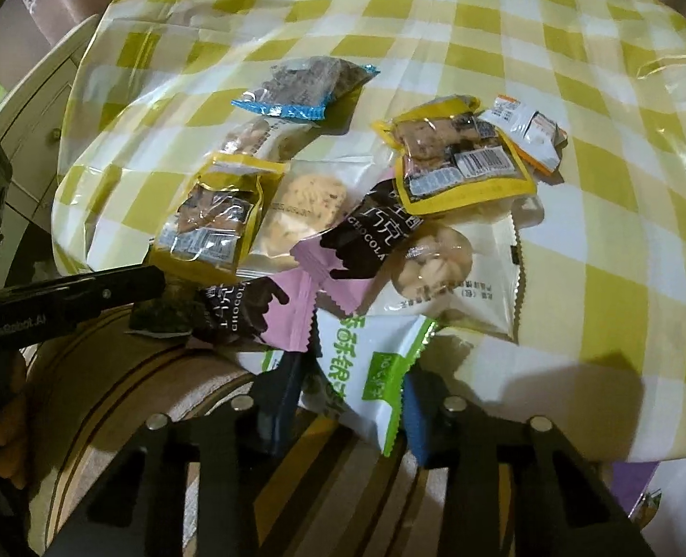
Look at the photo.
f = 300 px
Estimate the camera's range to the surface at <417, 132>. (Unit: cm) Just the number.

13.5

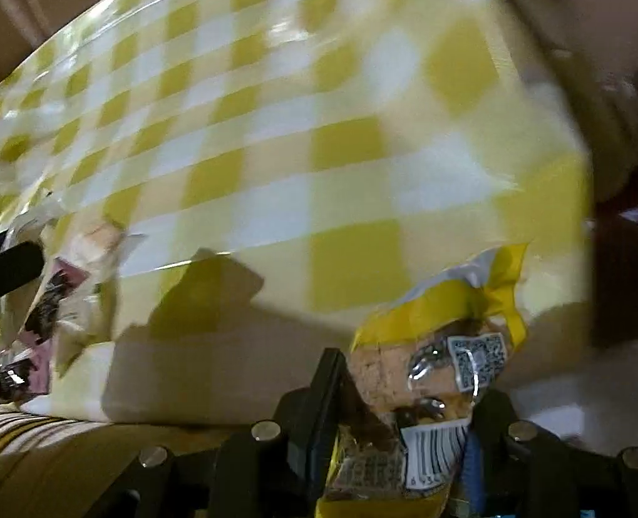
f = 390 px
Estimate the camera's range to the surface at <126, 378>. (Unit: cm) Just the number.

22.1

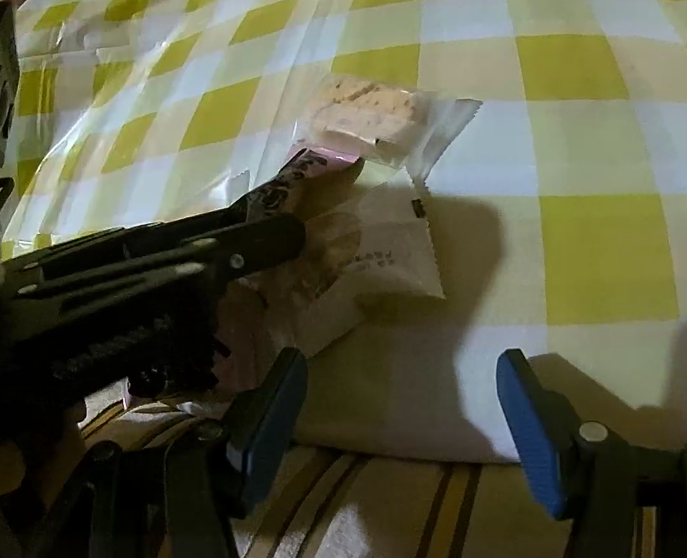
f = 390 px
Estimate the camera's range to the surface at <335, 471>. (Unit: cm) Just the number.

13.9

